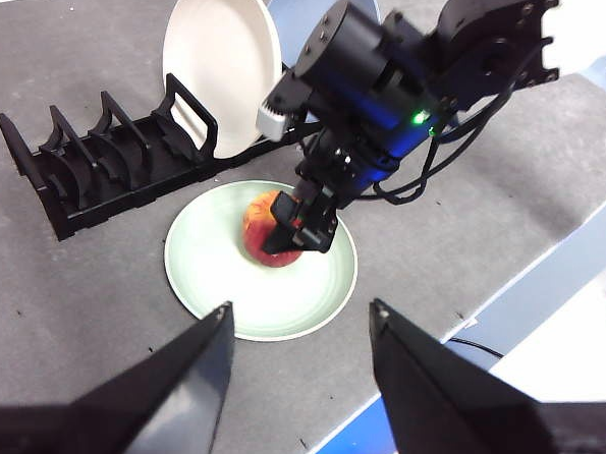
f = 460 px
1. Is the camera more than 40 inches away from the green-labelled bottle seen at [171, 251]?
green-labelled bottle not found
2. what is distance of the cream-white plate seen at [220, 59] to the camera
21.8 inches
